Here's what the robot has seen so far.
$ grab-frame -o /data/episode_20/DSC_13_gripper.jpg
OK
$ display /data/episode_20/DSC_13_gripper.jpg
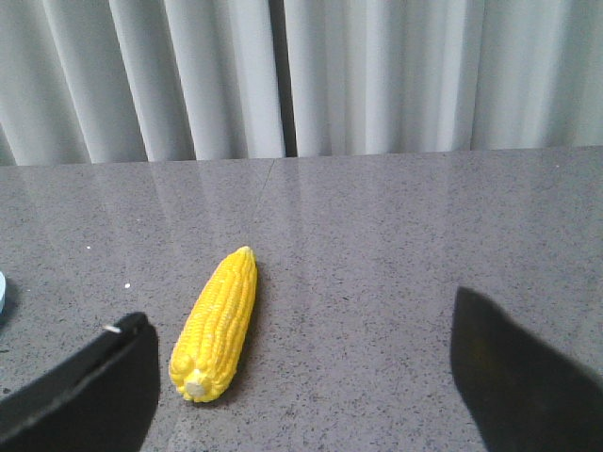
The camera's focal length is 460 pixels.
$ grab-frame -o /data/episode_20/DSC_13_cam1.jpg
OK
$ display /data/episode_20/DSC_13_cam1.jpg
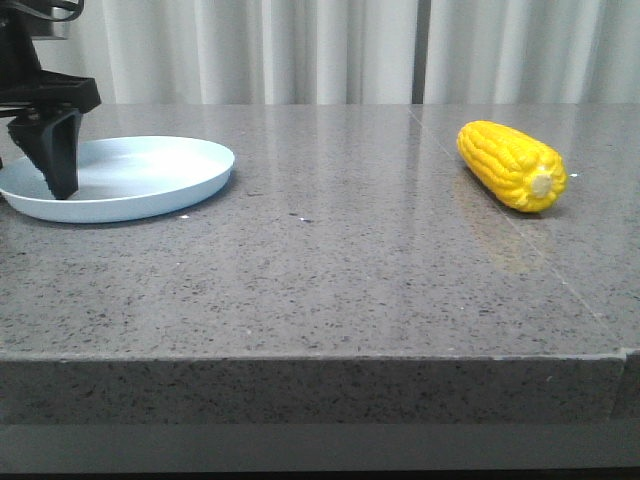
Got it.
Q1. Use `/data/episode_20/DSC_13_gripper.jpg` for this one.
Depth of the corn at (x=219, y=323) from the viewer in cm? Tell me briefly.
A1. The corn at (x=219, y=323) sits 37 cm from the camera.

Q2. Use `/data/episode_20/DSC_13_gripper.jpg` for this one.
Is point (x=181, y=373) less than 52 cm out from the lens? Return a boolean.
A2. True

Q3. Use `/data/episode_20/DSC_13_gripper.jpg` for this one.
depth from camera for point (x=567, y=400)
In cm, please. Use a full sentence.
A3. The estimated depth of point (x=567, y=400) from the camera is 7 cm.

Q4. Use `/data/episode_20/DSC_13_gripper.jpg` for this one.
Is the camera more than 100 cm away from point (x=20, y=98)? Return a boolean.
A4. False

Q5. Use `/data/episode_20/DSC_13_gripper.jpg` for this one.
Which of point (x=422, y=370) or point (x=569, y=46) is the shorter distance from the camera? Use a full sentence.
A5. When point (x=422, y=370) and point (x=569, y=46) are compared by distance to the camera, the closer is point (x=422, y=370).

